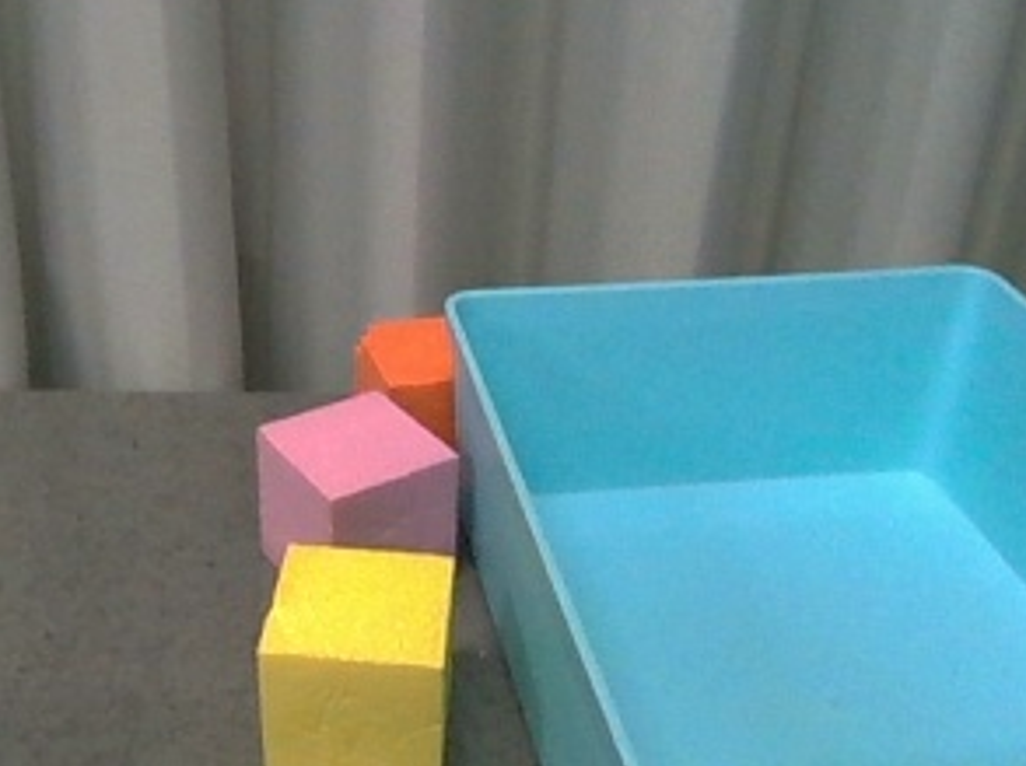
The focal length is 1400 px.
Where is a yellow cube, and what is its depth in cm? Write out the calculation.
Position in the image: (355, 645)
Edge pixels: (262, 667), (447, 680)
Size in the image = √((447 − 262)² + (680 − 667)²) = 185 px
Physical size ≈ 5.8 cm
Distance = focal length × physical size ÷ size in the image = 1400 × 5.8 ÷ 185 = 43.9 cm
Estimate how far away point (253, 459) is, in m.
0.66
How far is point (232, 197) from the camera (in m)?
0.70
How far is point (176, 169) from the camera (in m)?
0.67
